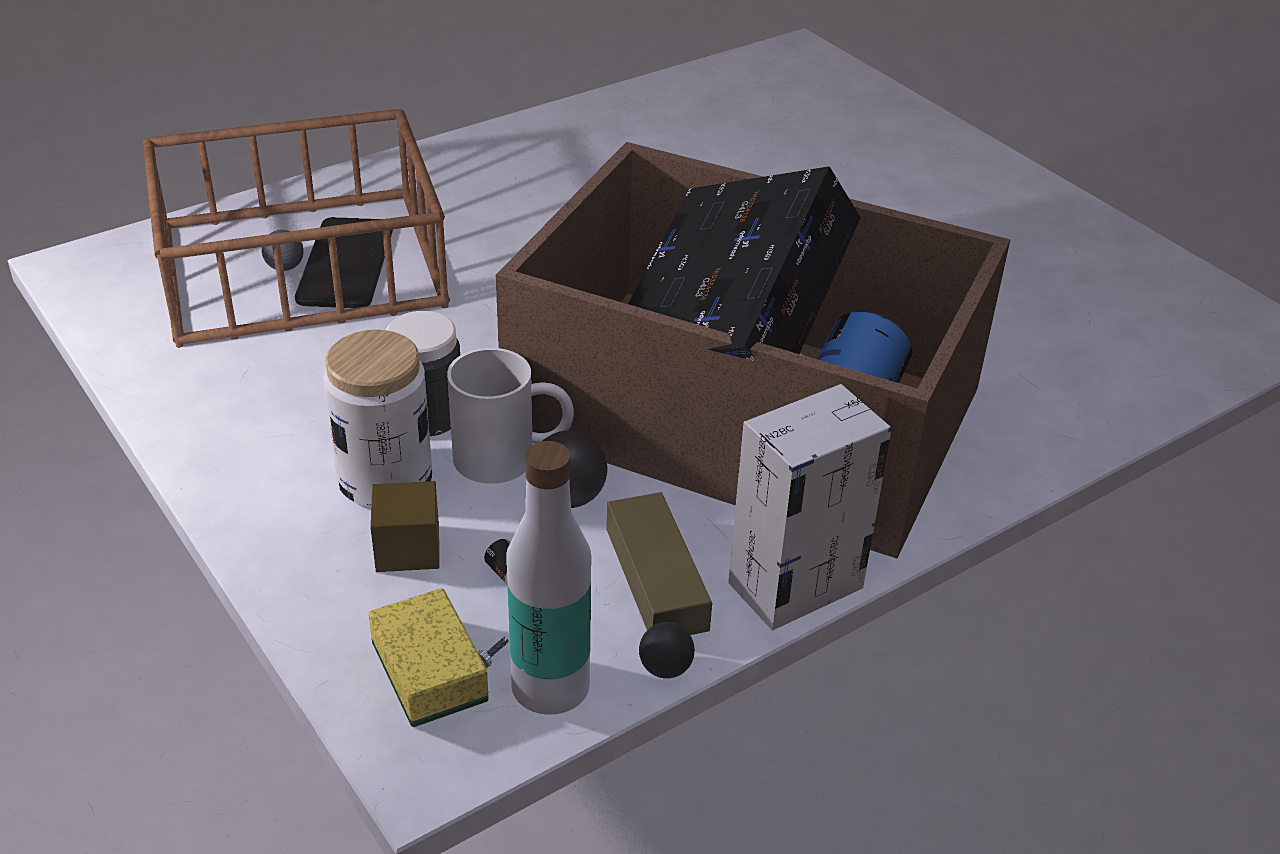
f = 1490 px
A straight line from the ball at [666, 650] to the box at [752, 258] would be 0.35 metres long.
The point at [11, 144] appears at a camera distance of 3.15 metres.
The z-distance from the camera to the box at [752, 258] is 1.26 metres.
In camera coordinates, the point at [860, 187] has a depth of 1.73 metres.
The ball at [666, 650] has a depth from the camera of 1.12 metres.
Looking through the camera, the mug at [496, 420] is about 1.27 metres away.
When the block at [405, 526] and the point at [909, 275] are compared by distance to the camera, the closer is the block at [405, 526].
